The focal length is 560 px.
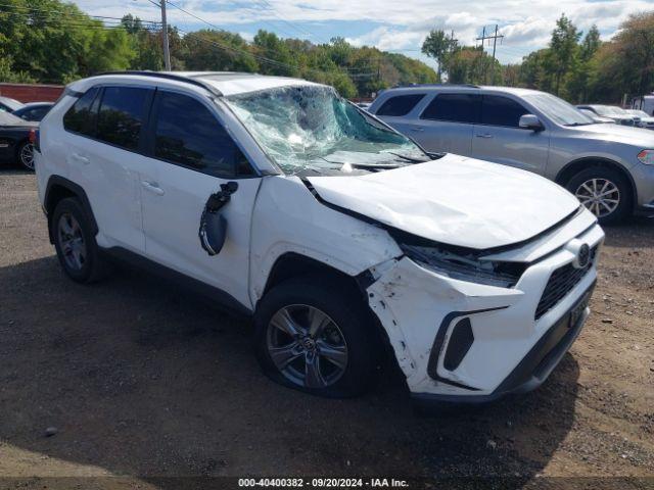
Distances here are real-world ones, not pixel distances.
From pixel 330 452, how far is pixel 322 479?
200 millimetres

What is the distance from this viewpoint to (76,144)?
461 centimetres

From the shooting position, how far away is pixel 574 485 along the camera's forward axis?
264 cm

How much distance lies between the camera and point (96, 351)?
12.8ft

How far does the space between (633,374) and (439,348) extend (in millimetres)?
1872

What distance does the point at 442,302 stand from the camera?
2.54 m

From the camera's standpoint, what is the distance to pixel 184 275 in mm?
3801

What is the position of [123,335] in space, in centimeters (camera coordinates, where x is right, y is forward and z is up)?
(-151, 414, -67)

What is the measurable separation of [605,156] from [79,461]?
23.0 ft

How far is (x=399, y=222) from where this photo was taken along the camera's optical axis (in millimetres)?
2736

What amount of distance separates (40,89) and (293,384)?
44179mm

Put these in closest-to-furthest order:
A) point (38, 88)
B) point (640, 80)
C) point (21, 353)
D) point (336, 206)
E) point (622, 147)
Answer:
point (336, 206) → point (21, 353) → point (622, 147) → point (38, 88) → point (640, 80)

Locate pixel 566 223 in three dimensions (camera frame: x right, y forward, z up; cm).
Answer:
(140, 328, 13)

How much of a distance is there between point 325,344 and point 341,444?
0.54m

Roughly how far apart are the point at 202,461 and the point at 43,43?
68.1 m

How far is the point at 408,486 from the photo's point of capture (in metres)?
2.62

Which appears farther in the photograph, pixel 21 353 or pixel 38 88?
pixel 38 88

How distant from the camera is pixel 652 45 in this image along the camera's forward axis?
5550cm

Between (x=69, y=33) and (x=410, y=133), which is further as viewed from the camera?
(x=69, y=33)

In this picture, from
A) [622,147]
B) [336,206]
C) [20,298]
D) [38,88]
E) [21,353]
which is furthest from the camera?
[38,88]

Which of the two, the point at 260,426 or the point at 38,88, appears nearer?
the point at 260,426

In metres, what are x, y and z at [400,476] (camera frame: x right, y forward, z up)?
(0.35, 2.68, -1.11)

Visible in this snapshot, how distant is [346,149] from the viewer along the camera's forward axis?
395 cm
